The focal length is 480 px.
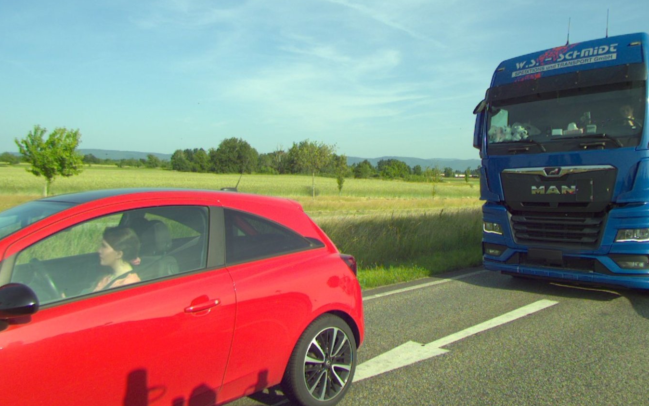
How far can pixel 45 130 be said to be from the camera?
82.0 ft

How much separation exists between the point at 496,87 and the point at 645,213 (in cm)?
281

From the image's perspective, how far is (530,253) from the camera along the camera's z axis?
7509 millimetres

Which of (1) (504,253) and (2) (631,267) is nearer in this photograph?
(2) (631,267)

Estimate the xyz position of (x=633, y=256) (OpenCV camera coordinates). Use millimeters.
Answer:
(4053, 674, 6461)

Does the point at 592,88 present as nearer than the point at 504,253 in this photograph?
Yes

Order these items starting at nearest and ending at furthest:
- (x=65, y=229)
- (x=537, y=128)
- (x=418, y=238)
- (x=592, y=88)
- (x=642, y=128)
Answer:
(x=65, y=229)
(x=642, y=128)
(x=592, y=88)
(x=537, y=128)
(x=418, y=238)

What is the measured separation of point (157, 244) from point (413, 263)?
21.7 ft

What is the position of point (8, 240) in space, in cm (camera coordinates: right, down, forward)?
(-140, 16, 208)

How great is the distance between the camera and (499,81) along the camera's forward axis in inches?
312

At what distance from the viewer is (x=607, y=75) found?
21.8ft

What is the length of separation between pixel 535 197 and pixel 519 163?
56 centimetres

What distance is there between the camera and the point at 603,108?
8.50 m

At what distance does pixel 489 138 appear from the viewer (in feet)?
25.9

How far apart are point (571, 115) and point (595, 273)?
2875 mm

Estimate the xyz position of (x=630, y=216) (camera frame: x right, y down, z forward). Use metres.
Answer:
(4.03, 0.16, 6.45)

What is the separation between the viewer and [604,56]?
22.5 feet

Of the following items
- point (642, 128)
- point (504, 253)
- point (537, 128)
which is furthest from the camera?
point (537, 128)

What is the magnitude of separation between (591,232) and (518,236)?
1.03m

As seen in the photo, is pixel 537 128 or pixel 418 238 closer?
pixel 537 128

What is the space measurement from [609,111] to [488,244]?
321 cm

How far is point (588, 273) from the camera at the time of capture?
6.79 meters

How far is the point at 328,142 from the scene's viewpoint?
3193cm
